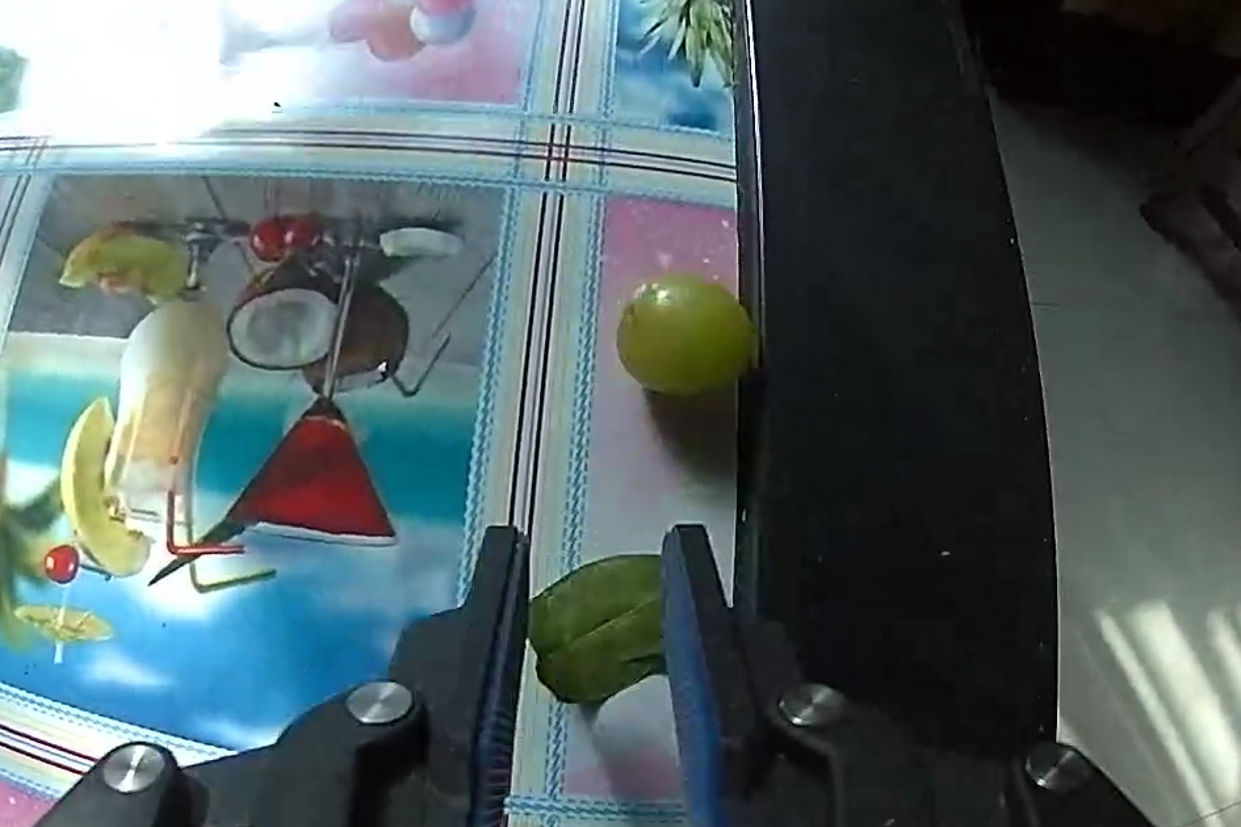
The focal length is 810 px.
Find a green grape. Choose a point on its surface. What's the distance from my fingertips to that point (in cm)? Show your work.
Where the fingertips would meet: pixel (595, 574), depth ≈ 12.9 cm
Green grape: pixel (688, 335), depth ≈ 15.0 cm
Ahead = object depth - fingertip depth = 15.0 - 12.9 = 2.1 cm
Right of the fingertips ≈ 1.8 cm
Down from the fingertips ≈ -4.0 cm
Distance = √(ahead² + right² + down²) = √(2.1² + 1.8² + (-4.0)²) = 4.9 cm
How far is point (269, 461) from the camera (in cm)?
15.5
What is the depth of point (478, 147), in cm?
18.4
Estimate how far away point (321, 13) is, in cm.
20.0
